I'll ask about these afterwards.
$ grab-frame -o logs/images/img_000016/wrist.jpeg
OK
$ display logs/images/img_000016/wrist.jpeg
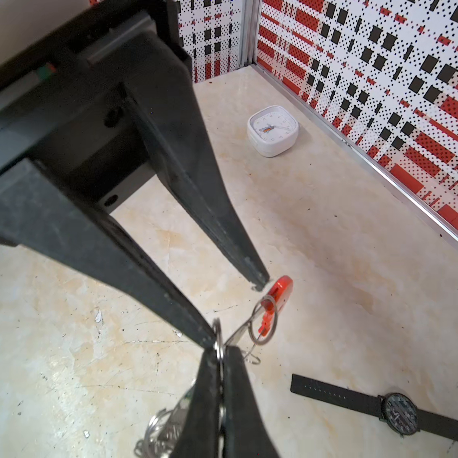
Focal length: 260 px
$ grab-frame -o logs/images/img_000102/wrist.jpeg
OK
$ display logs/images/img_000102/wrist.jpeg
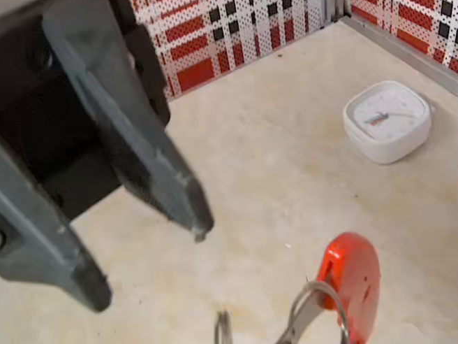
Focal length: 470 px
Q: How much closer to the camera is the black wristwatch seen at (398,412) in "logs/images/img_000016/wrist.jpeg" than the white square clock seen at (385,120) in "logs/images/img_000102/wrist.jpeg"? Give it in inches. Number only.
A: 10.9
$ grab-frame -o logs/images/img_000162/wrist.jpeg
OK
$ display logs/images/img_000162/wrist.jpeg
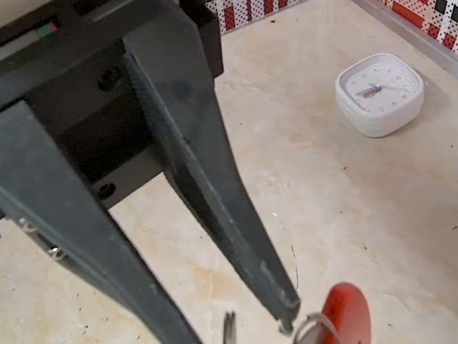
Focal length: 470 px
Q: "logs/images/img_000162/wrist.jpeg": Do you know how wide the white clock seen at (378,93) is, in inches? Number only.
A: 3.9
